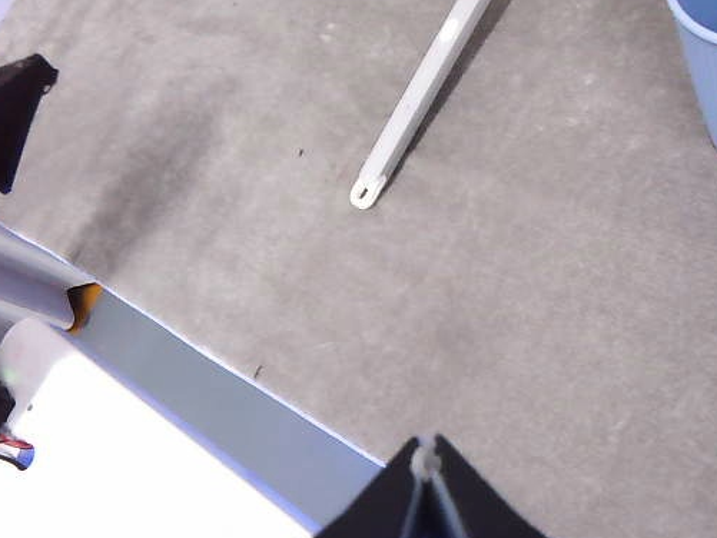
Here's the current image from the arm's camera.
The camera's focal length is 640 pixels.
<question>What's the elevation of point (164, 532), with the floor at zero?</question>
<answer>Its height is 0.0 inches.</answer>
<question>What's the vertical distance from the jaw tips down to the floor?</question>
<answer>The drop is 7.7 inches.</answer>
